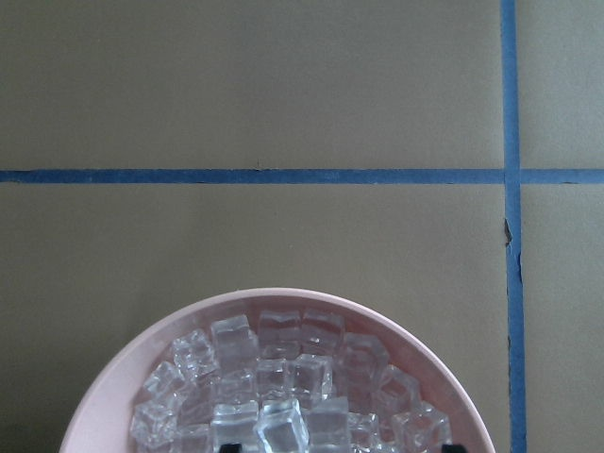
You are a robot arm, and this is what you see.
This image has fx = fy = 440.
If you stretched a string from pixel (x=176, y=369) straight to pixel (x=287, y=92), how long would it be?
8 inches.
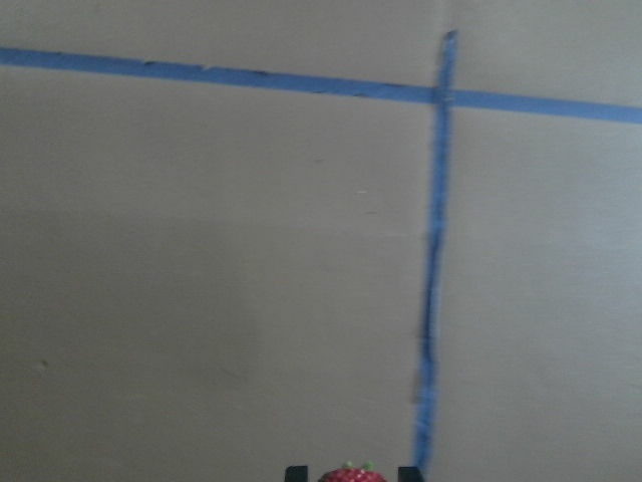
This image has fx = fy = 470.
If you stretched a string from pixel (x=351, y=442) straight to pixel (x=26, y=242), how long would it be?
8 inches.
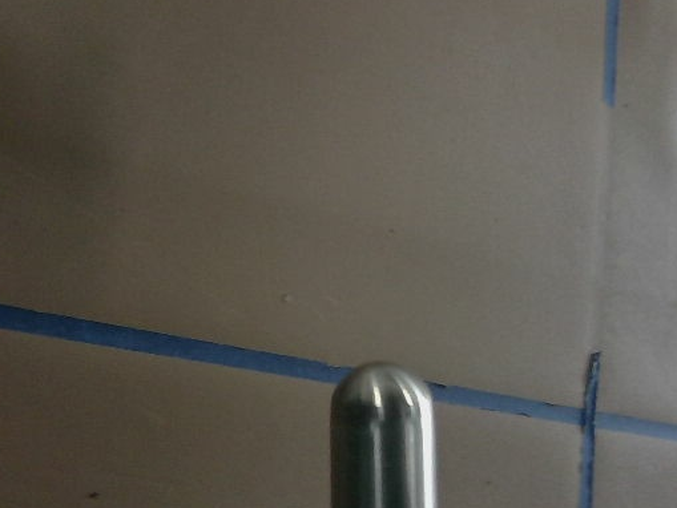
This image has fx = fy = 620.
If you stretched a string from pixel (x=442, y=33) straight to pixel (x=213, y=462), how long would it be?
11 inches.
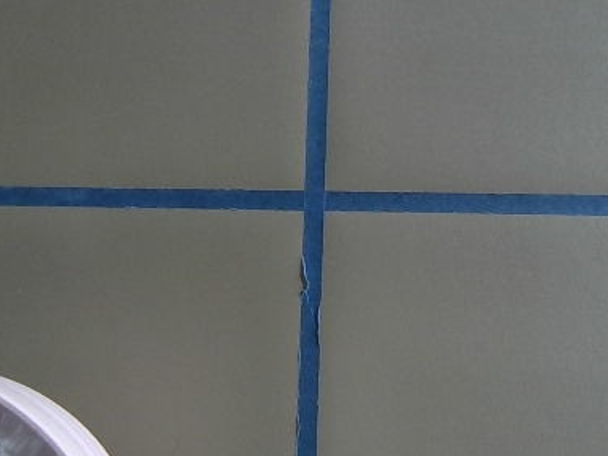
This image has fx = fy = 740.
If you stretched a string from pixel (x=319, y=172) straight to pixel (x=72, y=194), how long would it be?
5 inches.
